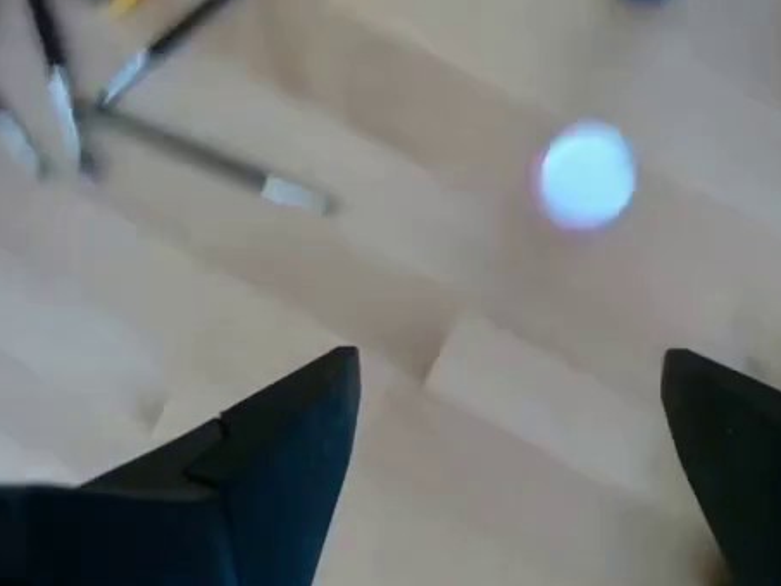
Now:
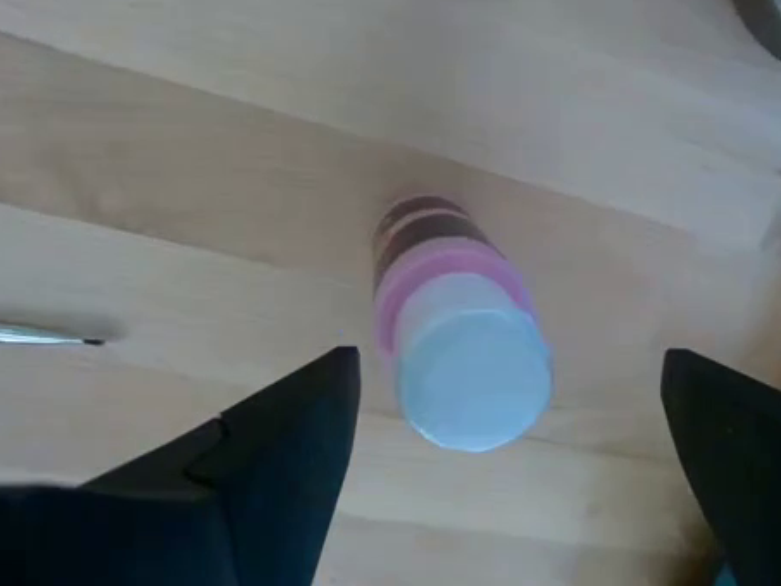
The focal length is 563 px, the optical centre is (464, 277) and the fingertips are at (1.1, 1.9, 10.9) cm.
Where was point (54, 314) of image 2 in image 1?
[307, 180]
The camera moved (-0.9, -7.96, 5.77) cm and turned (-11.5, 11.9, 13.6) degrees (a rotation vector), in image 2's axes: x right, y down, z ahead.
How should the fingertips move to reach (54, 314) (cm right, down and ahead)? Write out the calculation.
Same point in image 1: (307, 180)
Lens distortion: small
Without the rotation = (307, 180) rotated by (11.5, -11.9, -13.6) degrees = (123, 105)
Shift in y = 105 - 314 = -209 px
Pixels from centre = 105 - 277 = -172 px
Depth = (focal length * move down - pixels from centre * move ahead) / shift = (563 * (-7.96) - (-172) * 5.77) / (-209) = (-4481.48 - (-992.44)) / (-209) = -3489.04 / (-209) = 16.7 cm
Right of the camera = (x - centre x) * depth / focal length = (54 - 464) * 16.7 / 563 = -12.2 cm
Down from the camera = (y - centre y) * depth / focal length = (314 - 277) * 16.7 / 563 = 1.1 cm
Offset = (right, down, depth) - fingertips = (-12.2, 1.1, 16.7) - (1.1, 1.9, 10.9) = (-13.3, -0.8, 5.8) cm
Would the fingertips close on that exact spot? no
